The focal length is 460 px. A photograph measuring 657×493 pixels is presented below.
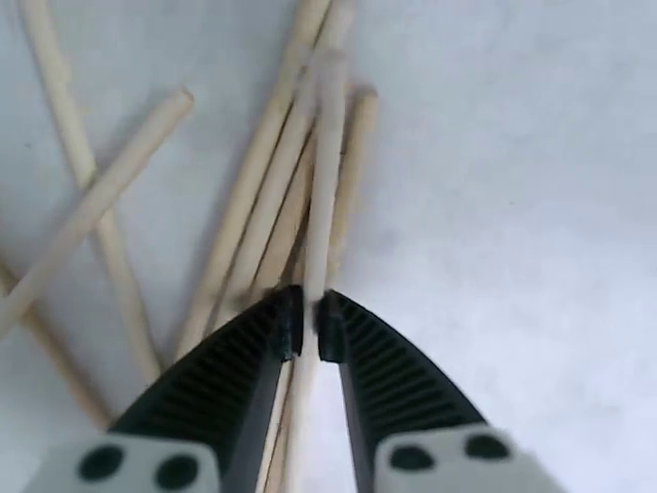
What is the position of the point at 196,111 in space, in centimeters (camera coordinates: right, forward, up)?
(-2.9, 10.6, 2.9)

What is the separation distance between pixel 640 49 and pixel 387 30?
54mm

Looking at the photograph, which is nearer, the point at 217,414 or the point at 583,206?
the point at 217,414

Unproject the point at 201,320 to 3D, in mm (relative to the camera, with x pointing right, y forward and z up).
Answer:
(-33, 125, -22)

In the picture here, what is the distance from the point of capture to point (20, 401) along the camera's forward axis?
0.447ft

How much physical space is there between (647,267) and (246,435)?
103mm

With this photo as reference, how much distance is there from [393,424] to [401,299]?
4.1 cm

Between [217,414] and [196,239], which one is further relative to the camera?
[196,239]

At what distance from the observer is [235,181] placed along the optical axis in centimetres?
11.2

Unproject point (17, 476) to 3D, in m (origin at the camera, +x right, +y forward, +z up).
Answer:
(-0.096, 0.146, -0.075)

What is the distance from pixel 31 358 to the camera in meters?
0.131

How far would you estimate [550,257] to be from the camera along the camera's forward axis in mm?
116

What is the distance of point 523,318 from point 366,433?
0.200 ft

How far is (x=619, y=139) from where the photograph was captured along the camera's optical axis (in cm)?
10.5

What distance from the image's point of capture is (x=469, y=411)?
3.42 inches

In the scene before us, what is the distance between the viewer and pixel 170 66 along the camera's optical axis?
103 mm

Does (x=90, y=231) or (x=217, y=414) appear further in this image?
(x=90, y=231)

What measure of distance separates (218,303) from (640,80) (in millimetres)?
113

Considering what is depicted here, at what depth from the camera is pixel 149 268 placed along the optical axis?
4.73 inches

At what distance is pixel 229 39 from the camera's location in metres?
0.101

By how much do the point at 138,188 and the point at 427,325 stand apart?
0.081 m
